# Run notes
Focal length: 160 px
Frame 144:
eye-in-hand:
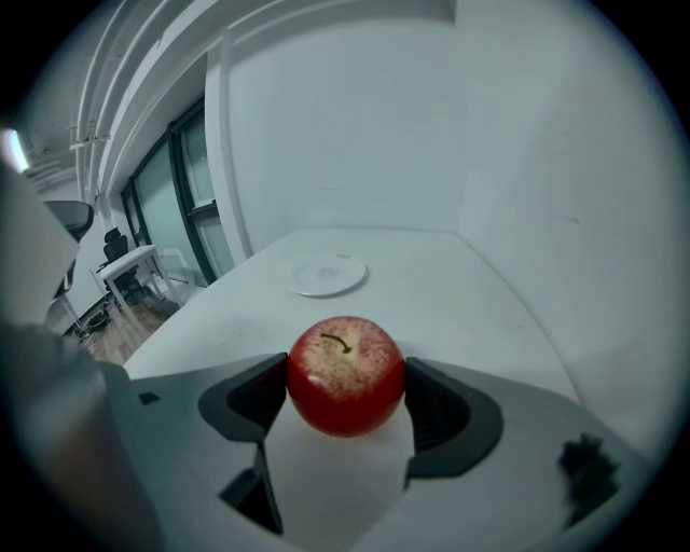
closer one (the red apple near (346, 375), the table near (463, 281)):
the red apple
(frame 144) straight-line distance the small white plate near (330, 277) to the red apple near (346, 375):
0.24 metres
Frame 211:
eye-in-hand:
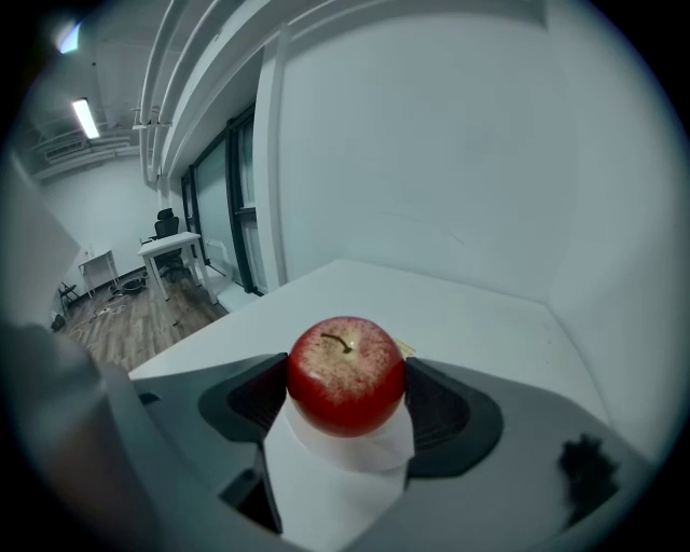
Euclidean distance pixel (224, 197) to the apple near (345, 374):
2.04 metres
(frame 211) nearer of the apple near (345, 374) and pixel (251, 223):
the apple near (345, 374)
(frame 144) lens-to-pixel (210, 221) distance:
1.13 metres
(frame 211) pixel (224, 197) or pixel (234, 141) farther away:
pixel (224, 197)
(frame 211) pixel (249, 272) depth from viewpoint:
1.56 metres
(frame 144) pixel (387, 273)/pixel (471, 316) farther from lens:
pixel (387, 273)
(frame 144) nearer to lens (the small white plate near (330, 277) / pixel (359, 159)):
the small white plate near (330, 277)
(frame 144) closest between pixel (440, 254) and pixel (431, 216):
pixel (440, 254)
